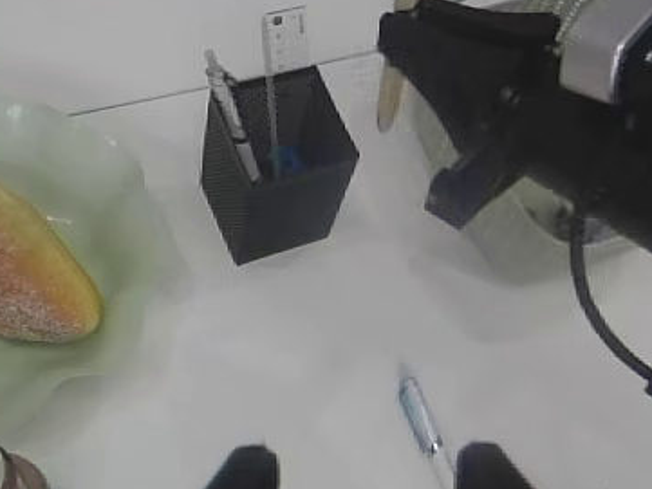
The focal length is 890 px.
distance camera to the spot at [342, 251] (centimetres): 64.5
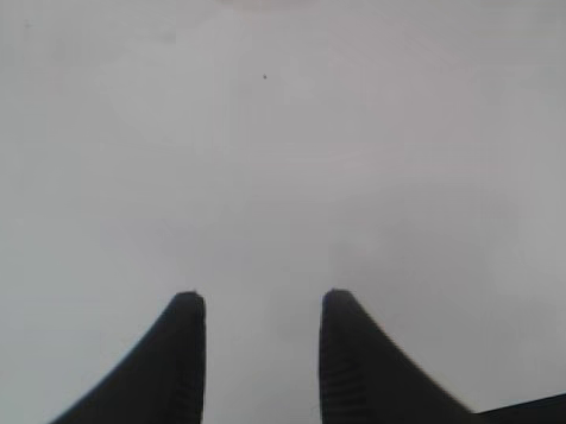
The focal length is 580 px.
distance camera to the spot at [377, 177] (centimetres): 35.0
